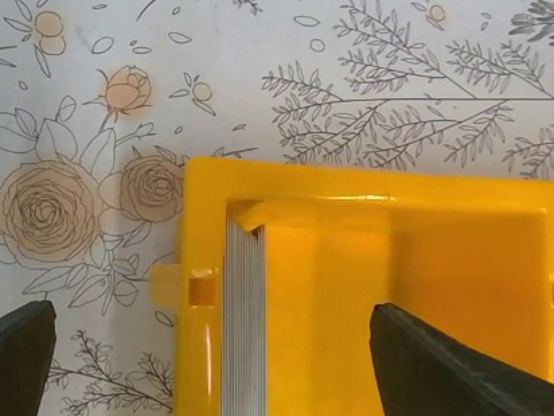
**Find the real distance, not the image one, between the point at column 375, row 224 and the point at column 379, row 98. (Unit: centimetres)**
6.2 cm

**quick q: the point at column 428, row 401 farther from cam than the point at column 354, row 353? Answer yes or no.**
No

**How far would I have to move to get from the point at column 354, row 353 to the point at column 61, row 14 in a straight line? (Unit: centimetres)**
17.9 cm

